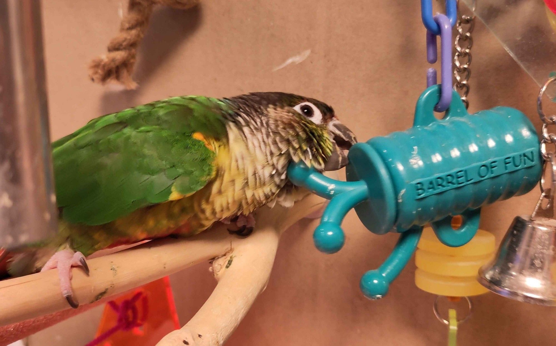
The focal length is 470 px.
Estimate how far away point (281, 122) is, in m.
0.212
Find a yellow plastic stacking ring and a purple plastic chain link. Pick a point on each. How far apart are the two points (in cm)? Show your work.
Yellow plastic stacking ring: at (452, 264), depth ~ 18.8 cm
Purple plastic chain link: at (443, 60), depth ~ 17.2 cm
Gap in the image plane ~ 7.9 cm
Depth gap = 18.8 - 17.2 = 1.6 cm
Distance = sqrt(gap in the image plane**2 + depth gap**2) = sqrt(7.9**2 + 1.6**2) = 8.1 cm
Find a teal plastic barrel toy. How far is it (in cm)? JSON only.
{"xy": [426, 178], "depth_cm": 15.2}
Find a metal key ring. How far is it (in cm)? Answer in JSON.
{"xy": [446, 321], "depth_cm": 21.2}
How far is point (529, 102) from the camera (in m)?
0.199
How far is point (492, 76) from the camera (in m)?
0.208
